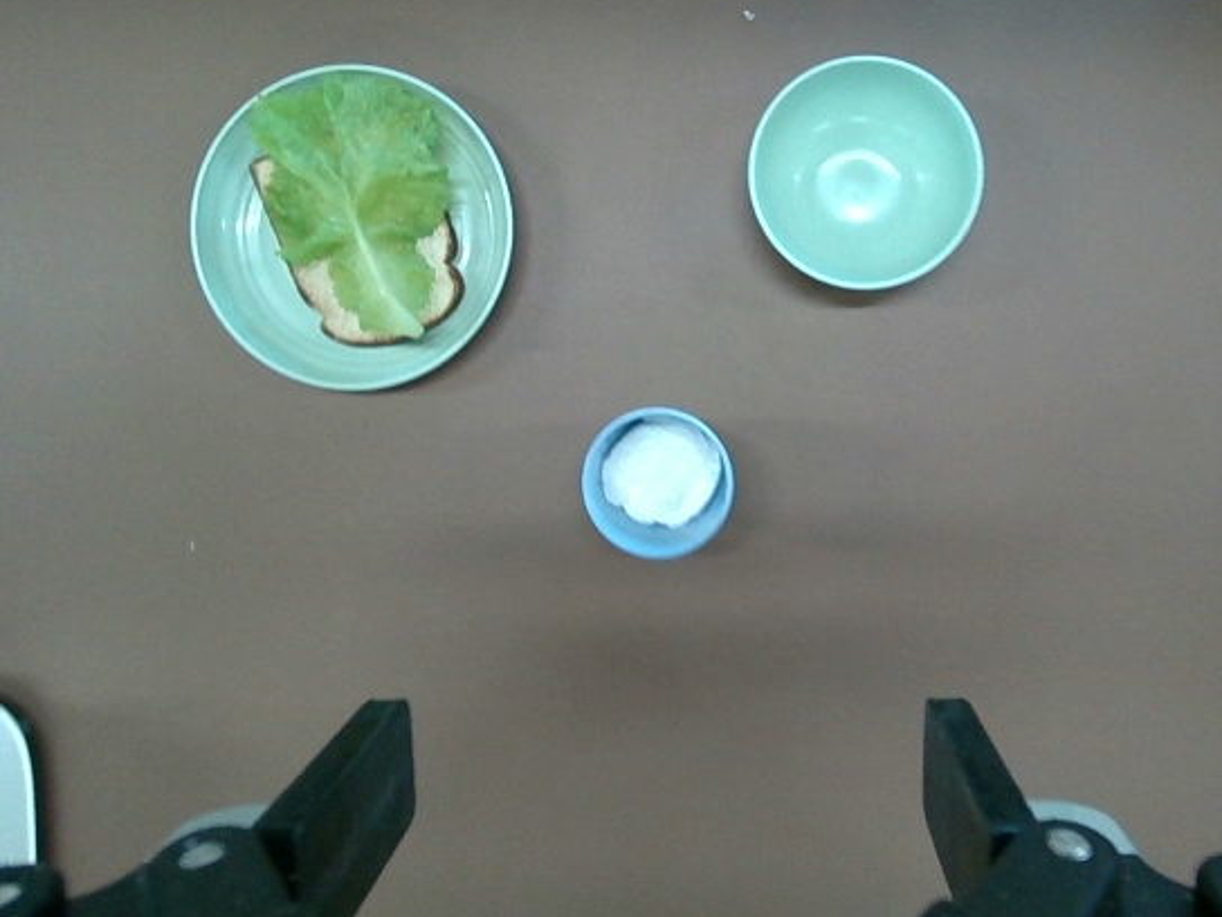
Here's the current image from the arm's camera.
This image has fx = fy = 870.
Against the green bowl seen at (865, 156), is the plate seen at (248, 279) positioned right or left in this shot?
=> Left.
Would the gripper, opening to 200 mm, be too small for the green bowl seen at (865, 156)?
=> No.
